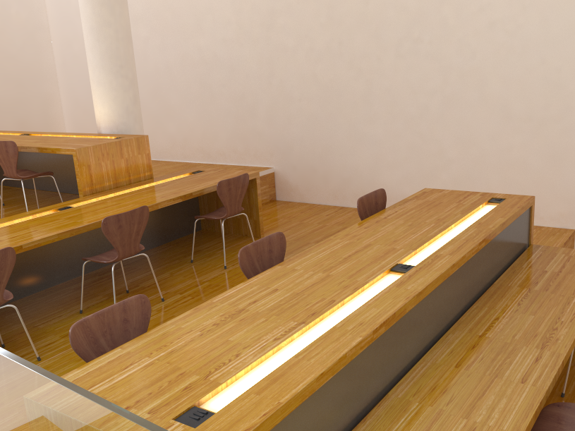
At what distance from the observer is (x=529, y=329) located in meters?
2.90

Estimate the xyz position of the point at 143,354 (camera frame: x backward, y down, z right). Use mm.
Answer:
(-2207, 492, -510)

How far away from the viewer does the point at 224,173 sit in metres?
5.57

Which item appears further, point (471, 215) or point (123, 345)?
point (471, 215)

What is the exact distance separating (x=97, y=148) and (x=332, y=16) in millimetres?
2653

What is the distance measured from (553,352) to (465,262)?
1.94ft

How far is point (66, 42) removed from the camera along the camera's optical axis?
8.52 m

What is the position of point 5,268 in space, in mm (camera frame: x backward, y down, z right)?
(-3350, 284, -1506)

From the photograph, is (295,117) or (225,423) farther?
(295,117)

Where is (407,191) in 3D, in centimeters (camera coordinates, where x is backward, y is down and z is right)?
(-614, -23, 118)

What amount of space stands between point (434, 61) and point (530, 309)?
3173 mm

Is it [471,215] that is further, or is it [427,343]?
[471,215]

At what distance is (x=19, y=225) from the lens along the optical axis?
418 centimetres

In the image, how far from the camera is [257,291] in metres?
2.73

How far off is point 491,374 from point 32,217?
3322 millimetres

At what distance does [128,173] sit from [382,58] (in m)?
2.59

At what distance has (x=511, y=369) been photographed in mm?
2553

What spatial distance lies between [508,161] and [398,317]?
3515mm

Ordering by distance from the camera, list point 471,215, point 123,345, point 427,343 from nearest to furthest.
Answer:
point 123,345 < point 427,343 < point 471,215

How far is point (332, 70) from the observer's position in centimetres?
630

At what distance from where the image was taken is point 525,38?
204 inches

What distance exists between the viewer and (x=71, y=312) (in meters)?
4.23

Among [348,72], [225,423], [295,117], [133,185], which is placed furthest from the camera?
[295,117]
